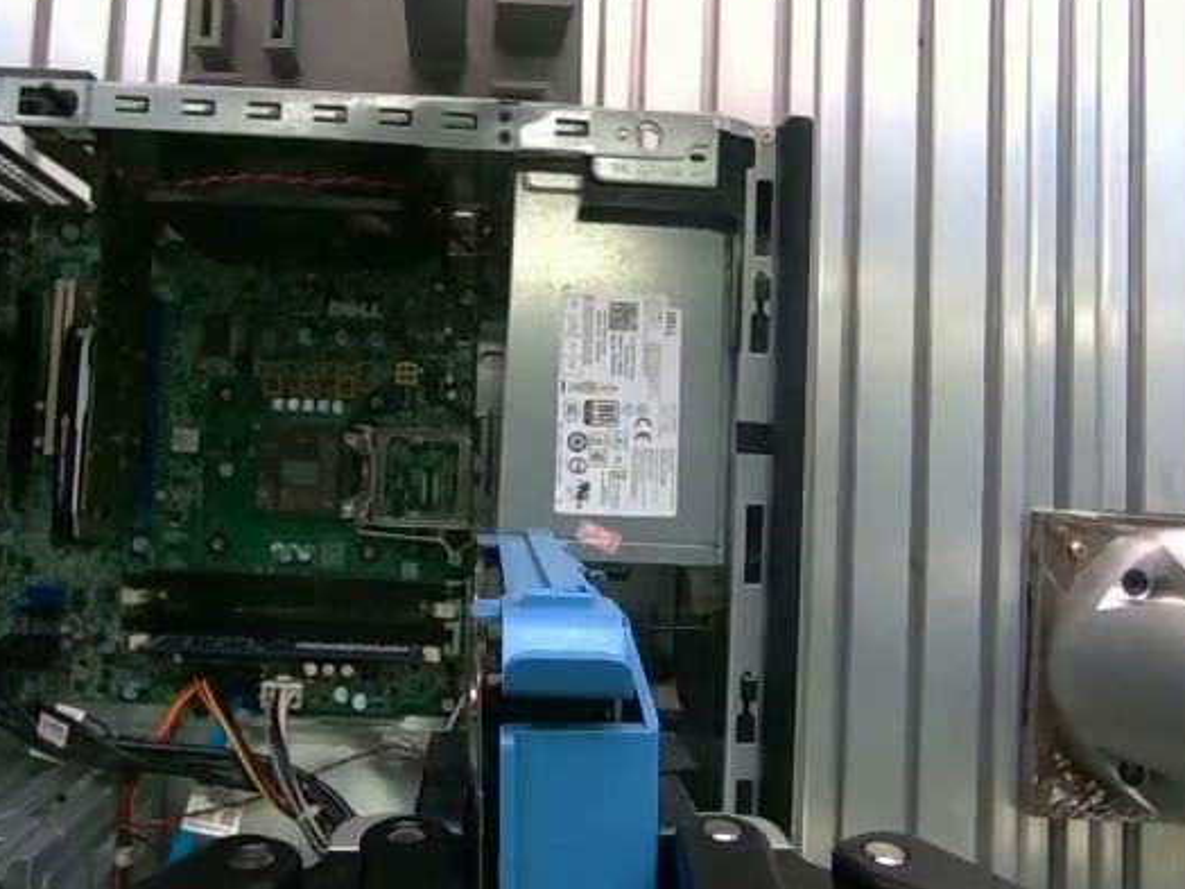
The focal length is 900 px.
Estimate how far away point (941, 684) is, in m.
0.473
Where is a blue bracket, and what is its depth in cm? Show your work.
Position in the image: (577, 781)
Opposite edges: (500, 739), (655, 725)
Apparent size = √((655 - 500)² + (739 - 725)²) = 156 px
Real size ≈ 2.1 cm
Distance from the camera = focal length × real size / apparent size = 900 × 2.1 / 156 = 12.1 cm
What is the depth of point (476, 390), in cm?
45.1
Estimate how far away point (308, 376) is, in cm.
44.2
